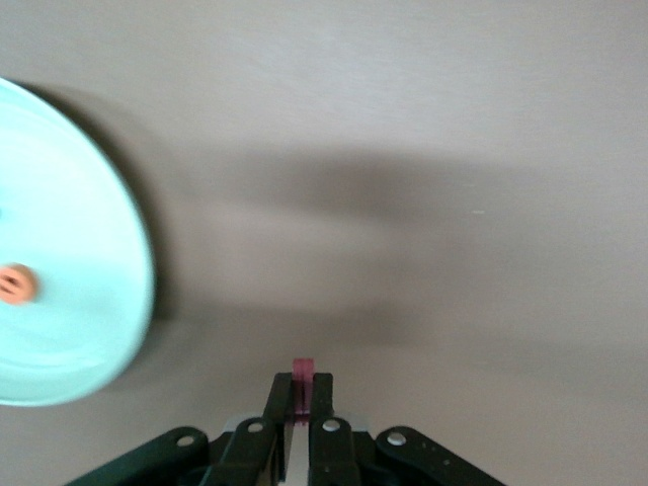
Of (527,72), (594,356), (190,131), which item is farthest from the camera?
(594,356)

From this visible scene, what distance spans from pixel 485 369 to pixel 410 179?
0.415 feet

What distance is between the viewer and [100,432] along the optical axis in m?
0.280

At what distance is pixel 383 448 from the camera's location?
0.349 feet

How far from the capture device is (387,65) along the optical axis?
0.639ft

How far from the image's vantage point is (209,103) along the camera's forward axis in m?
0.207

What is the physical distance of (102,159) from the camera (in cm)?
19.5

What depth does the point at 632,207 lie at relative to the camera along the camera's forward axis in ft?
0.672

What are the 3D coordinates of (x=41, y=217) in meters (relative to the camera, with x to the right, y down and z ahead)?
(-0.168, -0.018, 0.229)

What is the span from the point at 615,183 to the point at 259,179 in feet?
0.615

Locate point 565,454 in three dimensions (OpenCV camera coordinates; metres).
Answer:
(0.155, 0.135, 0.254)

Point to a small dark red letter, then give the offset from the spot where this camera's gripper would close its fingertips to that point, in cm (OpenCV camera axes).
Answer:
[303,373], offset (0.1, -1.3, -1.1)

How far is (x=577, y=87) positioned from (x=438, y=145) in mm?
71

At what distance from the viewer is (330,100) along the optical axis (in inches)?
7.95

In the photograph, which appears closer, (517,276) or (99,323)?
(517,276)

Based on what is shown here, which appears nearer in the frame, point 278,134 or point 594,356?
point 278,134

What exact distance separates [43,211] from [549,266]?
0.292 meters

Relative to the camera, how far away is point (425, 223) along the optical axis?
0.710ft
